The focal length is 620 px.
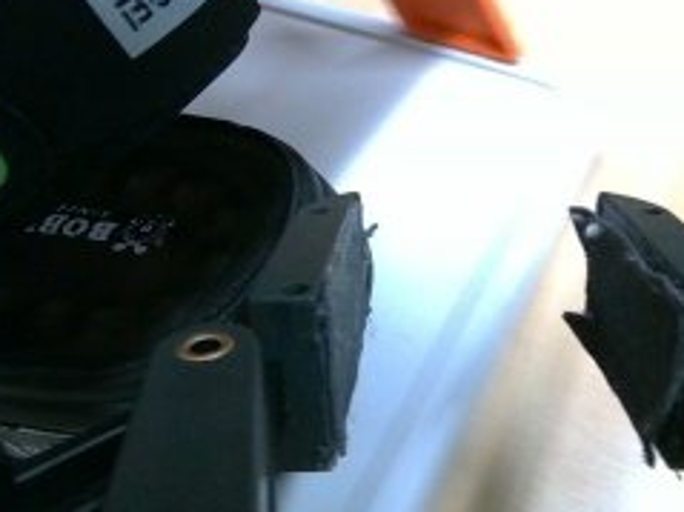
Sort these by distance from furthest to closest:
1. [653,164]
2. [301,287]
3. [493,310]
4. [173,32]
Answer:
[653,164] → [493,310] → [173,32] → [301,287]

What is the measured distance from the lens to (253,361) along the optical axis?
72mm

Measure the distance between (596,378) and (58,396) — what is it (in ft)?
0.34

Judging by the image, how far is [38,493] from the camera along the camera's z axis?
69 millimetres

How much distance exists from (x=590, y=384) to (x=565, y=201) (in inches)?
1.93

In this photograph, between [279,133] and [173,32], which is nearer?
[173,32]

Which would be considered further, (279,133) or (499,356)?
(279,133)

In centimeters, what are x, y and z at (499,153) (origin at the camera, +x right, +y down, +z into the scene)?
(4.3, -2.8, 16.4)

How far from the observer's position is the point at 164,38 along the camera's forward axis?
0.11m

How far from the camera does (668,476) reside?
0.12 metres

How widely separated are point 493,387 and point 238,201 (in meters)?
0.07

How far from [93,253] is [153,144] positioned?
30mm

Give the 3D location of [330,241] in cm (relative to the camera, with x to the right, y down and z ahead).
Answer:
(-0.1, -0.2, 8.8)

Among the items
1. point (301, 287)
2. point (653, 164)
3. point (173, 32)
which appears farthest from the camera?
point (653, 164)

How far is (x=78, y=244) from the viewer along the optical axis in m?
0.10

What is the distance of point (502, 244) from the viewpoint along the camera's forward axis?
0.14m

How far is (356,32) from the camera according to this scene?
0.20m

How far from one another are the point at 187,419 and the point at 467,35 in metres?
0.16

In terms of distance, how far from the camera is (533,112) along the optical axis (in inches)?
6.76

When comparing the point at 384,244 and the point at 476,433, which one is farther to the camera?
the point at 384,244

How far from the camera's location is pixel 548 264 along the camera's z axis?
0.15 m

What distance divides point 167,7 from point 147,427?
3.34 inches

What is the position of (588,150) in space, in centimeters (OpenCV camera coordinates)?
(6.7, -2.9, 16.1)
